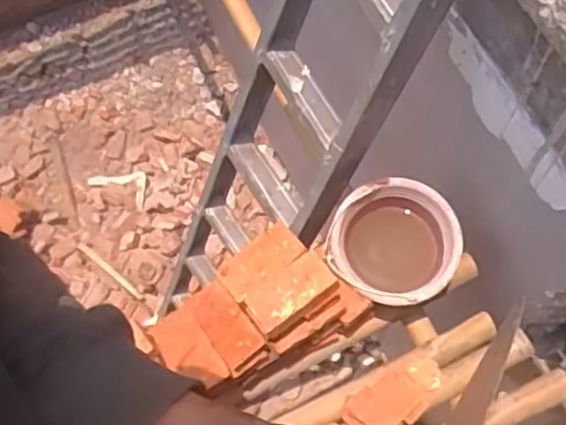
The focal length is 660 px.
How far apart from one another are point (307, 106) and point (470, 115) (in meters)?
0.311

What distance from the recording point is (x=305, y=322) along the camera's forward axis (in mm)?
1169

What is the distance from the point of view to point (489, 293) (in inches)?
51.94

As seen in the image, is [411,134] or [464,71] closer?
[464,71]

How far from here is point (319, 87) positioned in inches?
52.57

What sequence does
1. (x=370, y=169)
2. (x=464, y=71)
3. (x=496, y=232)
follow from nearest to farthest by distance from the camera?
1. (x=464, y=71)
2. (x=496, y=232)
3. (x=370, y=169)

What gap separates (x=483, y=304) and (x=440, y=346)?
0.399 feet

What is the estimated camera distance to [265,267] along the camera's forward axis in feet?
3.768

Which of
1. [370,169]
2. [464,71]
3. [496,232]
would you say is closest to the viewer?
[464,71]

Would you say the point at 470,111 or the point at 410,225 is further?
the point at 410,225

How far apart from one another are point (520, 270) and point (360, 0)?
1.917 ft

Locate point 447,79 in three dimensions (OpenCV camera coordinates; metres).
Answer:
(0.294, -0.237, 1.165)

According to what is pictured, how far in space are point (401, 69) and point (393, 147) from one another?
0.208m

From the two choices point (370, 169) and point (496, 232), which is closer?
point (496, 232)

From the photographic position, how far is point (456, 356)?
1300mm

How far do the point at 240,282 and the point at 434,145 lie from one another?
466 millimetres

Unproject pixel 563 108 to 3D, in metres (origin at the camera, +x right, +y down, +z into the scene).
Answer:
(0.398, -0.147, 0.923)

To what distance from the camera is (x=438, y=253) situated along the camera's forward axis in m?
1.344

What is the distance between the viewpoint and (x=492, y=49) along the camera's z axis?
1009 mm

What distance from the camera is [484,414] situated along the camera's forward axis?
1260mm

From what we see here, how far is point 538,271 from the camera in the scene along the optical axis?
3.888ft

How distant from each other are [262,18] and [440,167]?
538 millimetres

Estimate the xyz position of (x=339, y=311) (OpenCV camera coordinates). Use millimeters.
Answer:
(102, 179, 1197)
